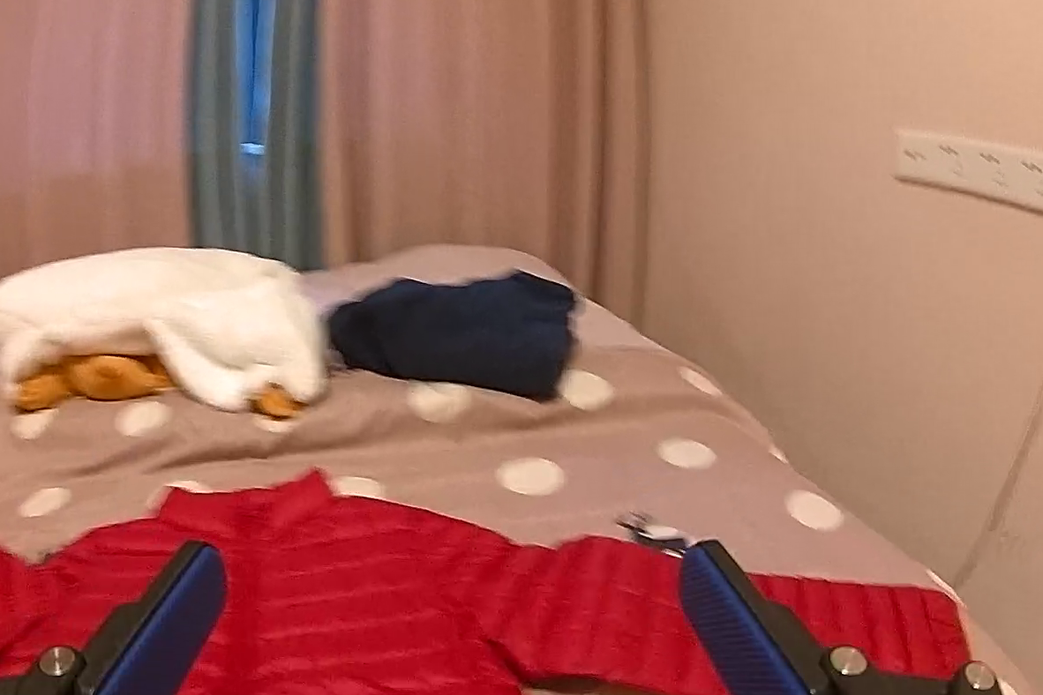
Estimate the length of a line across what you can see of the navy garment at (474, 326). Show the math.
Real size ≈ 31.0 cm
Endpoints: (340, 306), (572, 342)
Apparent size = √((572 − 340)² + (342 − 306)²) = 235 px
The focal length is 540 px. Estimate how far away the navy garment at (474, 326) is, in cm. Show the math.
Distance from the camera = focal length × real size / apparent size = 540 × 31.0 / 235 = 71.2 cm
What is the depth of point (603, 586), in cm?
37.4
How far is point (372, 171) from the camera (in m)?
1.296
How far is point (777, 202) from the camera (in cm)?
93.8
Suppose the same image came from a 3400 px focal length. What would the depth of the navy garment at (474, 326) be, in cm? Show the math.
Distance from the camera = focal length × real size / apparent size = 3400 × 31.0 / 235 = 448.5 cm
